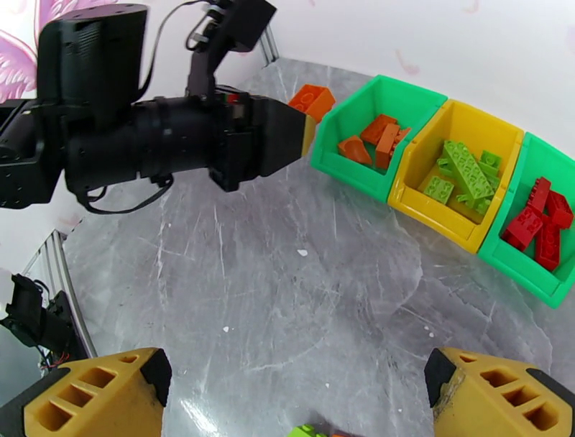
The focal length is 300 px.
- Looking from the camera, should the label 'the green lego at 440,188 is on the left of the orange lego at 314,100' be rejected?
= yes
- Suppose a pointer is wrongly resting on the green lego at 440,188 instead of the orange lego at 314,100. To fix it, should it slide left or right in the picture?
= left
